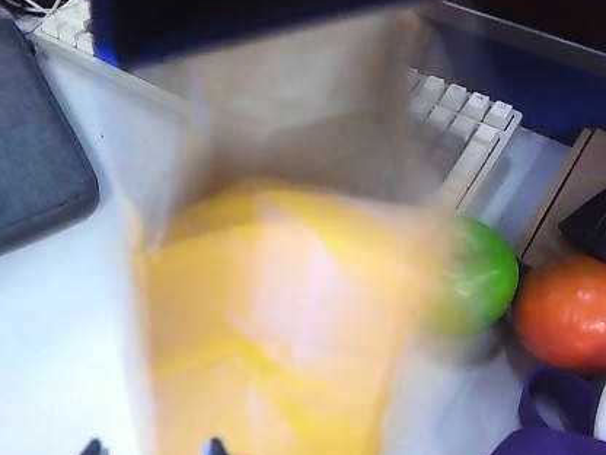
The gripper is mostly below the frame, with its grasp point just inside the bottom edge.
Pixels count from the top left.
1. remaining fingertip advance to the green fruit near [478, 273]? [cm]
The green fruit near [478, 273] lies ahead of the gripper tips, along the gripper axis, by 28.0 cm.
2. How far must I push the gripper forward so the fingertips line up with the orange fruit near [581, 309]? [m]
Projected onto the approach axis, the distance from the fingertips to the orange fruit near [581, 309] comes to 0.248 m.
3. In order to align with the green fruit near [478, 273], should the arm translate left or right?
In this image, the green fruit near [478, 273] sits on the gripper's right.
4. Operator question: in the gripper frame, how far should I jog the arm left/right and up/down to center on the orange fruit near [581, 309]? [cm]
To line the gripper up with the orange fruit near [581, 309] in its own frame, it should move 22.3 cm to the right and 18.9 cm down.
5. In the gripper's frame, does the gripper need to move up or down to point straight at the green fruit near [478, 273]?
In the gripper's own frame, pointing straight at the green fruit near [478, 273] requires the gripper to move down.
